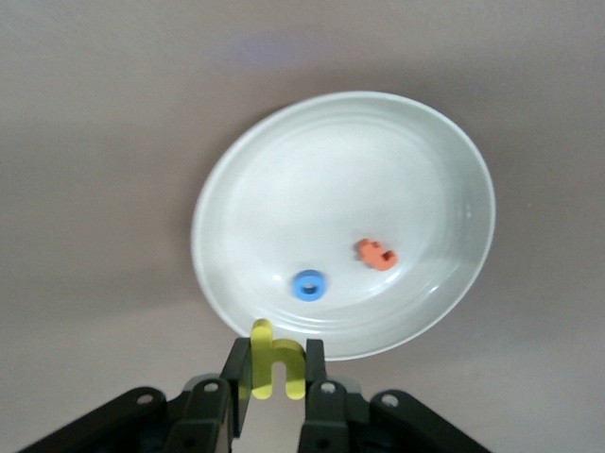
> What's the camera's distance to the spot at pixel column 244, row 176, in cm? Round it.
23 centimeters.
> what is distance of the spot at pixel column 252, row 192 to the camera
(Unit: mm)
237 millimeters.
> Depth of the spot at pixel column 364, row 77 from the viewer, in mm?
217 millimeters.
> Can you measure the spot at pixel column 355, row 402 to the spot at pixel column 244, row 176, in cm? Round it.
15 centimeters.
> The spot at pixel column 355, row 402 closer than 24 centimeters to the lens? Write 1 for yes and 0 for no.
1
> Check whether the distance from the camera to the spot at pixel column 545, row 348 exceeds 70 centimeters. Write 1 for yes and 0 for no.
0
